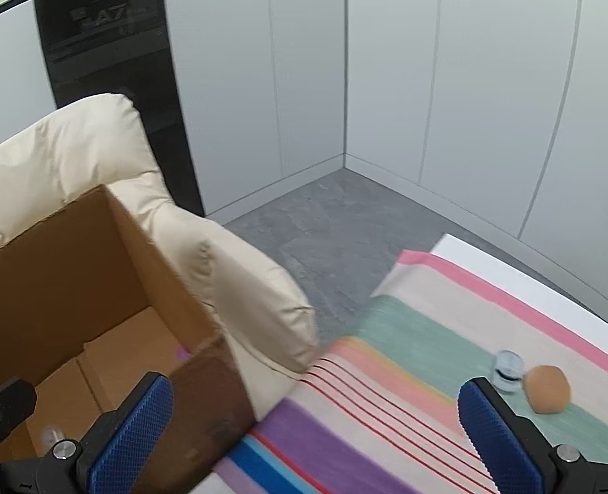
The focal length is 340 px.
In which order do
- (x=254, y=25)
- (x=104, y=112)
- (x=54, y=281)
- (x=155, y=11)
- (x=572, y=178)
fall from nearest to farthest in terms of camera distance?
(x=54, y=281), (x=104, y=112), (x=155, y=11), (x=572, y=178), (x=254, y=25)

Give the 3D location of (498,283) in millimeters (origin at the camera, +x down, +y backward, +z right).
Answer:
(49, -448, 288)

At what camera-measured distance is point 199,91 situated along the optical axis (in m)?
1.011

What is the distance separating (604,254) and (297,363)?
3.593 feet

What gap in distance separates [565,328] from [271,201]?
1250 mm

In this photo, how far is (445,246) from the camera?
516 mm

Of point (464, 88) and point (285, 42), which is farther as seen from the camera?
point (285, 42)

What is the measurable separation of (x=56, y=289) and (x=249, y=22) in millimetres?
1029

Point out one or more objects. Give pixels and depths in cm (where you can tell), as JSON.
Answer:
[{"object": "striped cloth", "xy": [367, 463], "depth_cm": 27.9}, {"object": "small clear jar", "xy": [507, 368]}]

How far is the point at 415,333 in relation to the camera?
15.49 inches

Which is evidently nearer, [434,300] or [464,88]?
[434,300]

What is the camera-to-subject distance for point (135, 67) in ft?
2.709

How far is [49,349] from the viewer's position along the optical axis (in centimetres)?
37.4

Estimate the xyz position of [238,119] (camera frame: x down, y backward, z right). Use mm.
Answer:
(-462, -1166, -236)

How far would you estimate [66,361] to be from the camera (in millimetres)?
402

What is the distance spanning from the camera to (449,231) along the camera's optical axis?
127.3 cm

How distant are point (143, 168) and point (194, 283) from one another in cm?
22.5

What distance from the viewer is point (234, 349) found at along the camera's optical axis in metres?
0.442
